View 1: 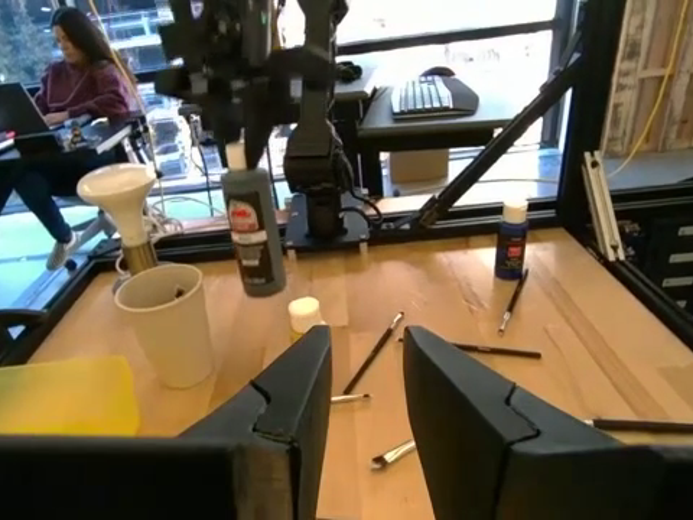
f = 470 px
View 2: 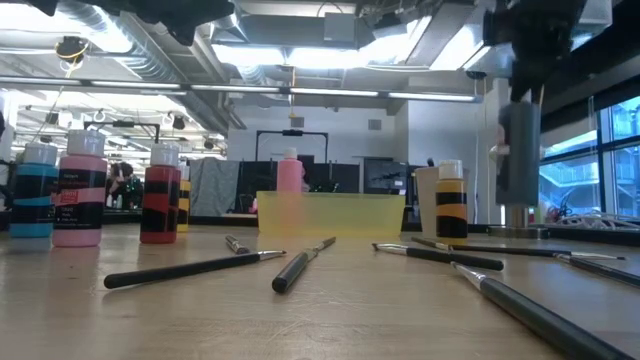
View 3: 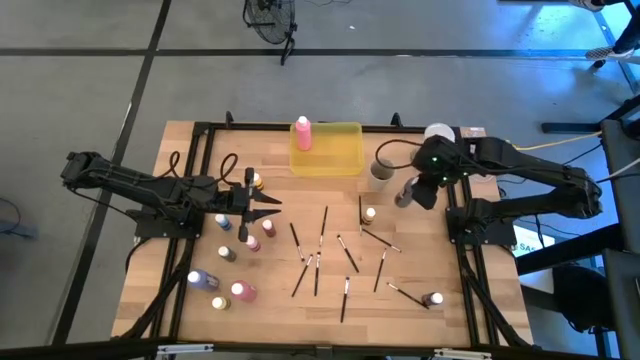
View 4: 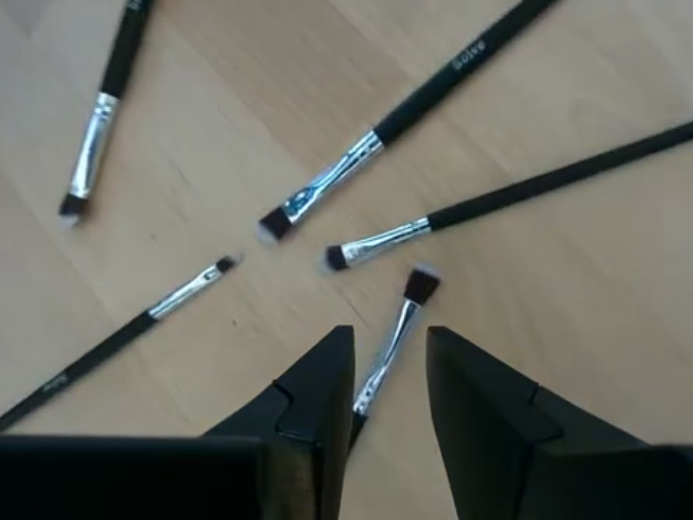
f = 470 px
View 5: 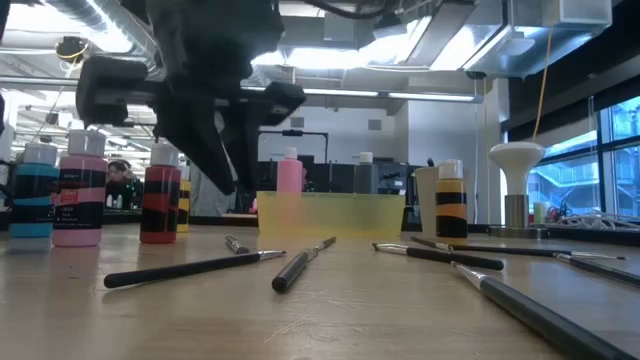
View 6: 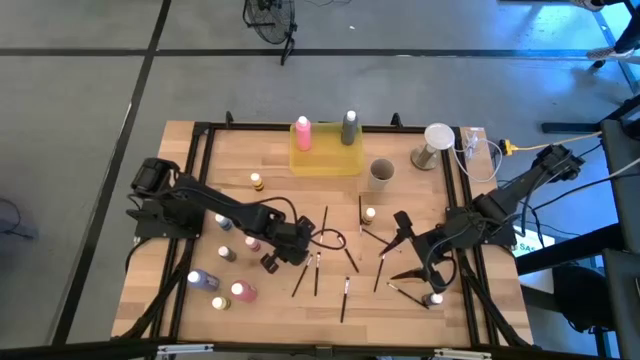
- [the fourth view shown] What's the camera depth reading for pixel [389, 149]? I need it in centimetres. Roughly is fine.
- Its depth is about 16cm.
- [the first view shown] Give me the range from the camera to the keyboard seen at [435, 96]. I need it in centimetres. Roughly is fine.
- Maybe 118cm.
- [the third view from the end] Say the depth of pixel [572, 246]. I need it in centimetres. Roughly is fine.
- I'd estimate 15cm.
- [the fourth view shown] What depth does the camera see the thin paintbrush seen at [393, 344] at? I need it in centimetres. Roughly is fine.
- About 16cm from the camera.
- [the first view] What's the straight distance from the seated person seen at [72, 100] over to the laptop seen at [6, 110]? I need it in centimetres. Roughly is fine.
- Straight line: 32cm.
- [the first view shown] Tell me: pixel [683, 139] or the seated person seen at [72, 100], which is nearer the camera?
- Looks like the seated person seen at [72, 100].
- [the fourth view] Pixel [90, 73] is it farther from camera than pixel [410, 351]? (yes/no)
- Yes
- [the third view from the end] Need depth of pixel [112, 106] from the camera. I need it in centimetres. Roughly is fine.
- Around 18cm.
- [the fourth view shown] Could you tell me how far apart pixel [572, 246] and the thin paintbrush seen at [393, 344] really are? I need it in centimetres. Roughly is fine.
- The distance is about 7cm.
